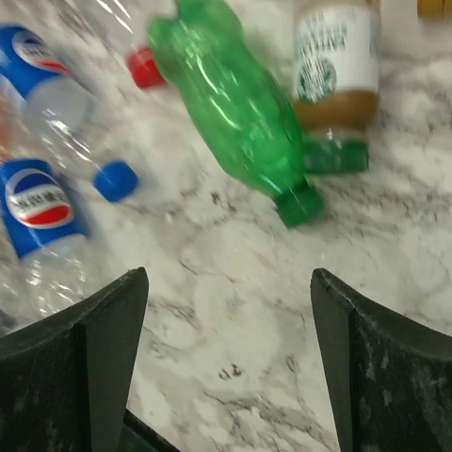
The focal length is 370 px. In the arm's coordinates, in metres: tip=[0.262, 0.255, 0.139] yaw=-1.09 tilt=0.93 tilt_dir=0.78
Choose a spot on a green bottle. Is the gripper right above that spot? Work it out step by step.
Green bottle: pixel (240, 110)
Going straight down, the gripper lands at: (300, 255)
Gap right in the picture ≈ -0.022 m
Gap up in the picture ≈ 0.090 m
Picture right, in the arm's axes = (cos(yaw), sin(yaw)) = (cos(-1.09), sin(-1.09)) = (0.462, -0.887)
Picture up, in the arm's axes = (-sin(yaw), cos(yaw)) = (0.887, 0.462)
Move = gap right × picture right + gap up × picture up = -0.022 × (0.462, -0.887) + 0.090 × (0.887, 0.462) = (0.070, 0.061) m
Goal = tip + move = (0.262, 0.255) + (0.070, 0.061) = (0.332, 0.316) m
Distance to move = √(0.070² + 0.061²) = 0.093 m
Lined up (within 0.02 m)? 0.093 ≥ 0.02, so no
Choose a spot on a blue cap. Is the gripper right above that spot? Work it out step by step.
Blue cap: pixel (117, 181)
Going straight down, the gripper lands at: (300, 255)
Gap right in the picture ≈ -0.127 m
Gap up in the picture ≈ 0.056 m
Picture right, in the arm's axes = (cos(yaw), sin(yaw)) = (cos(-1.09), sin(-1.09)) = (0.462, -0.887)
Picture up, in the arm's axes = (-sin(yaw), cos(yaw)) = (0.887, 0.462)
Move = gap right × picture right + gap up × picture up = -0.127 × (0.462, -0.887) + 0.056 × (0.887, 0.462) = (-0.009, 0.139) m
Goal = tip + move = (0.262, 0.255) + (-0.009, 0.139) = (0.253, 0.394) m
Distance to move = √((-0.009)² + 0.139²) = 0.139 m
Lined up (within 0.02 m)? 0.139 ≥ 0.02, so no
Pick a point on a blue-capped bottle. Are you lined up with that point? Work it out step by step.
Blue-capped bottle: pixel (57, 110)
Going straight down, the gripper lands at: (300, 255)
Gap right in the picture ≈ -0.177 m
Gap up in the picture ≈ 0.114 m
Picture right, in the arm's axes = (cos(yaw), sin(yaw)) = (cos(-1.09), sin(-1.09)) = (0.462, -0.887)
Picture up, in the arm's axes = (-sin(yaw), cos(yaw)) = (0.887, 0.462)
Move = gap right × picture right + gap up × picture up = -0.177 × (0.462, -0.887) + 0.114 × (0.887, 0.462) = (0.019, 0.210) m
Goal = tip + move = (0.262, 0.255) + (0.019, 0.210) = (0.281, 0.465) m
Distance to move = √(0.019² + 0.210²) = 0.211 m
Lined up (within 0.02 m)? 0.211 ≥ 0.02, so no
